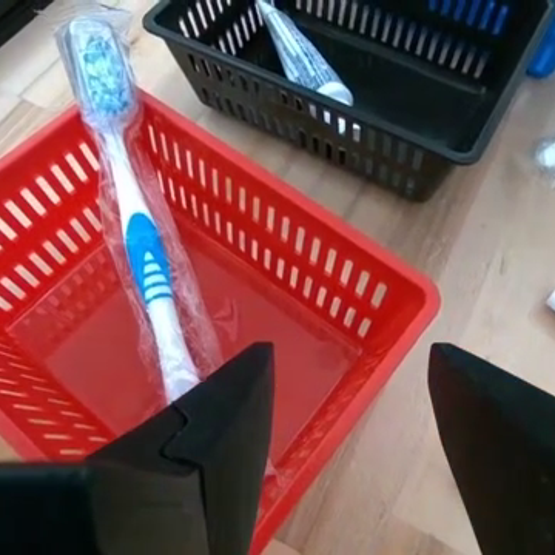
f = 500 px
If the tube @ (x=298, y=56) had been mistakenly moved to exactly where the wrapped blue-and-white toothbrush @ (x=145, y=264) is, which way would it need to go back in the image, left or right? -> right
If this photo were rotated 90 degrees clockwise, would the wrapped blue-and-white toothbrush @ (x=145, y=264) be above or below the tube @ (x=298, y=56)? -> above
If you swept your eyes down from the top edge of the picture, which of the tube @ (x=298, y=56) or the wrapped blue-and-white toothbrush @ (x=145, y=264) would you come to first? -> the tube
